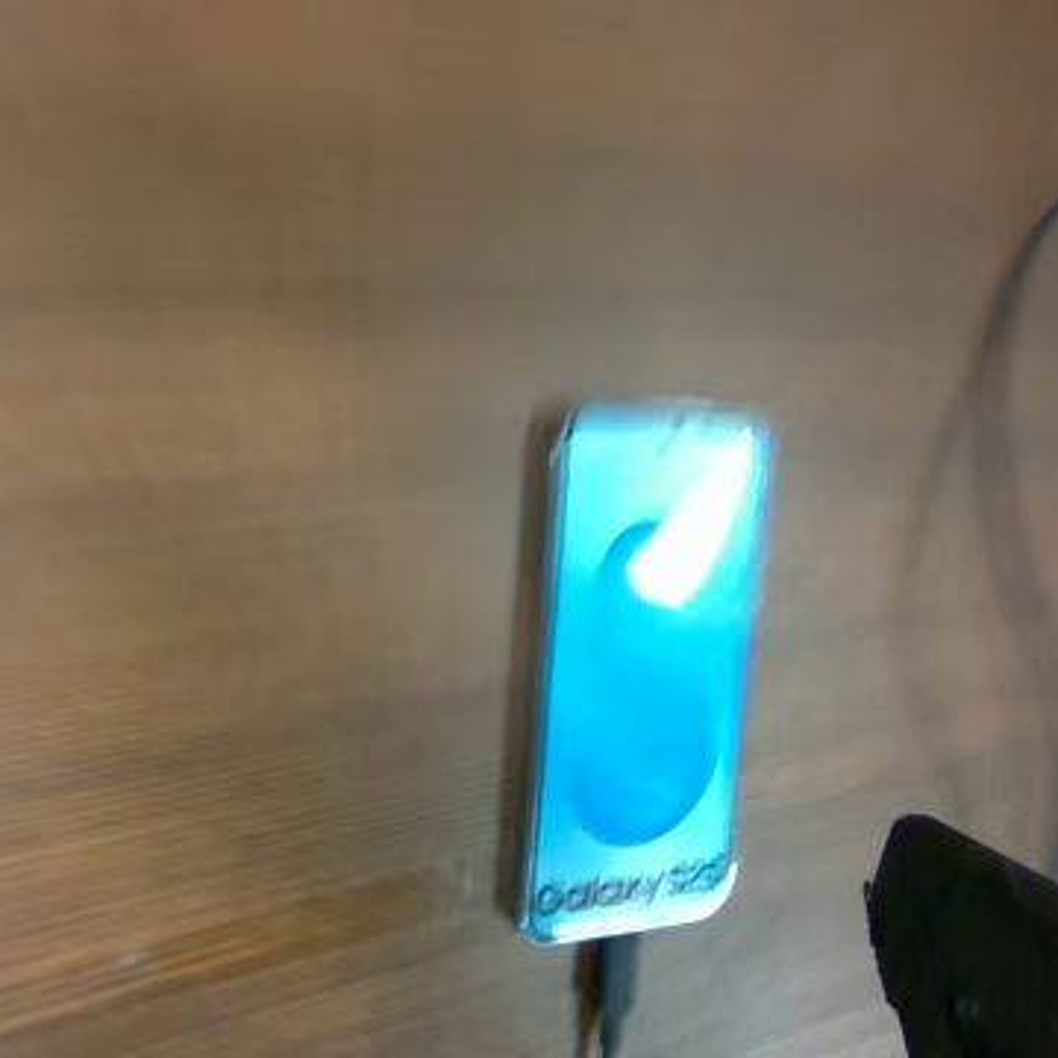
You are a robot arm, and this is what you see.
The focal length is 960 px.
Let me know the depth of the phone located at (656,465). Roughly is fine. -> The phone located at (656,465) appears at a camera distance of 0.26 meters.
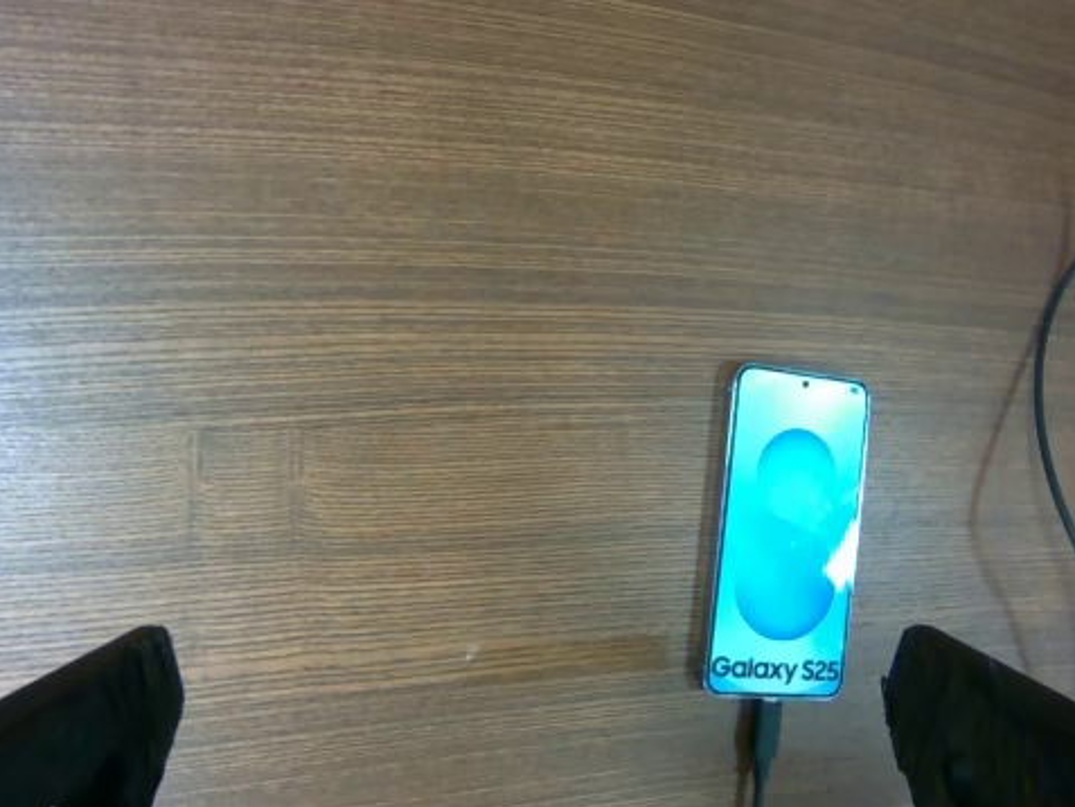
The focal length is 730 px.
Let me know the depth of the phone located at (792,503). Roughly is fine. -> The phone located at (792,503) appears at a camera distance of 0.33 meters.
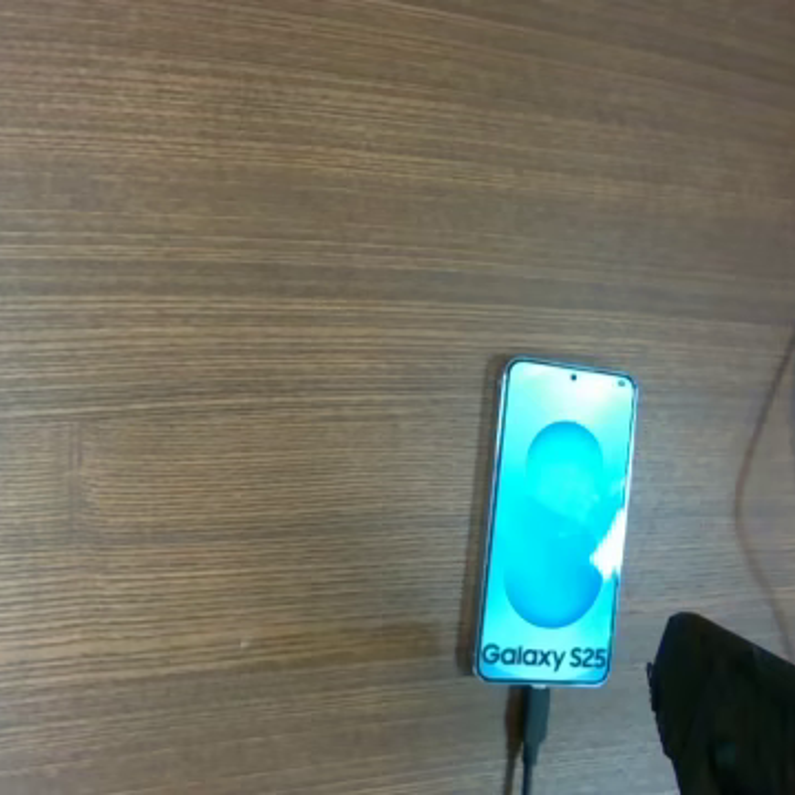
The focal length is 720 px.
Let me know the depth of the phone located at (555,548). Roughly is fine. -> The phone located at (555,548) appears at a camera distance of 0.33 meters.
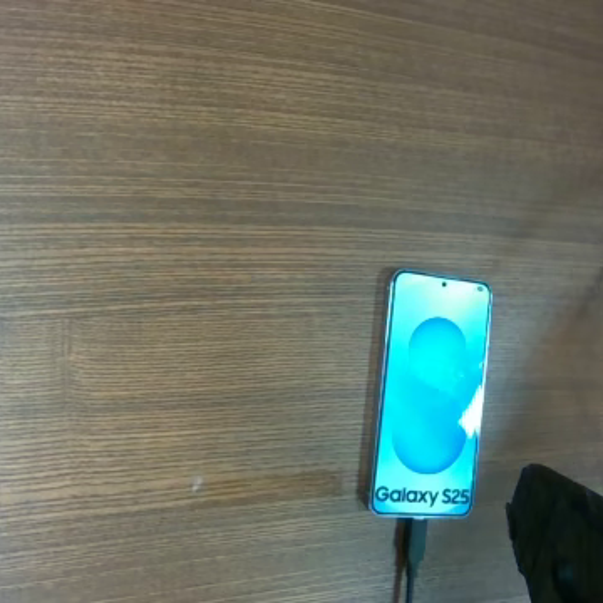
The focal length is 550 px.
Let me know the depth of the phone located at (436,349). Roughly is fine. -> The phone located at (436,349) appears at a camera distance of 0.33 meters.
